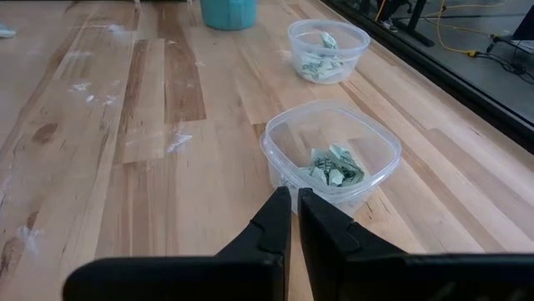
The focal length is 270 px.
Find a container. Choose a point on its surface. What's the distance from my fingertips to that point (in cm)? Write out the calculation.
Where the fingertips would meet: pixel (297, 198), depth ≈ 10.9 cm
Container: pixel (338, 59), depth ≈ 32.8 cm
Forward = object depth − fingertip depth = 32.8 − 10.9 = 21.9 cm
Right of the fingertips ≈ 7.1 cm
Down from the fingertips ≈ -13.0 cm
Straight-line distance = √(forward² + right² + down²) = √(21.9² + 7.1² + (-13.0)²) = 26.4 cm
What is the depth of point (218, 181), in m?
0.228
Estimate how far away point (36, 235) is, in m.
0.184
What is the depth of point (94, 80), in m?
0.333
